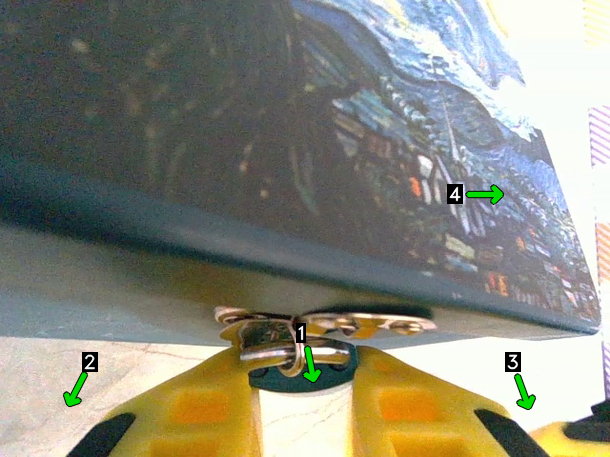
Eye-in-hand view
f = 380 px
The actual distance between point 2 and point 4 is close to 5.1 inches.
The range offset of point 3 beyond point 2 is 8.6 inches.
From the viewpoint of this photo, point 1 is 3.3 inches away.
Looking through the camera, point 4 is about 3.1 inches away.
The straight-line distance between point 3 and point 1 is 13.3 inches.
